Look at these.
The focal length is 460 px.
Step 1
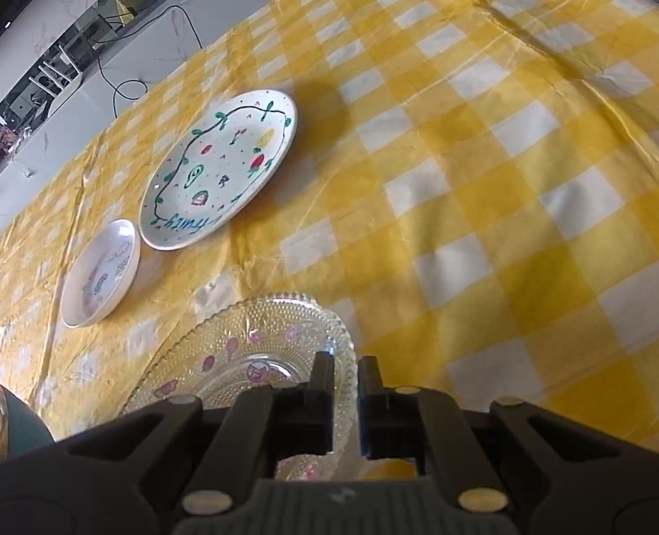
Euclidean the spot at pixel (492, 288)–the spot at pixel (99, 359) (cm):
26.5
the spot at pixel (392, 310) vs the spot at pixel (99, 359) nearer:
spot at pixel (392, 310)
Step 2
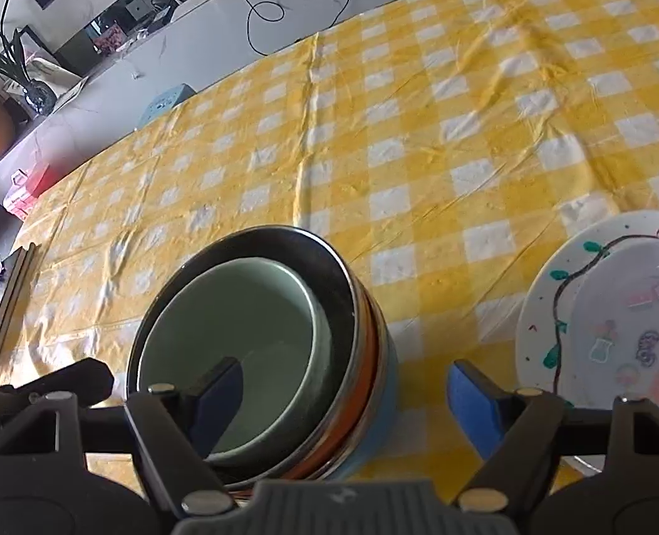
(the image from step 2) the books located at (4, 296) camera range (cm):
57.1
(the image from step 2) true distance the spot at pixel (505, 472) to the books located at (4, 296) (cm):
71.6
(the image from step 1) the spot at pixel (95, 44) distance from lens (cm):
151.4
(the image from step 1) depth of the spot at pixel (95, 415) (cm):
27.4
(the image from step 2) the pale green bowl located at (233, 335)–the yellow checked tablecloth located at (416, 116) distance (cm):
24.4
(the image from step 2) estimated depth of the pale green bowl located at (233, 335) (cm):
24.0
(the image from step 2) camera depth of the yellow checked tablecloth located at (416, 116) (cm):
37.6
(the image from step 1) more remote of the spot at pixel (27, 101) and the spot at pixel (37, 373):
spot at pixel (27, 101)
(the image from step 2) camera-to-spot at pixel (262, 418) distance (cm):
22.6
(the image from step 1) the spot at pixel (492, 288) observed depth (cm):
18.2
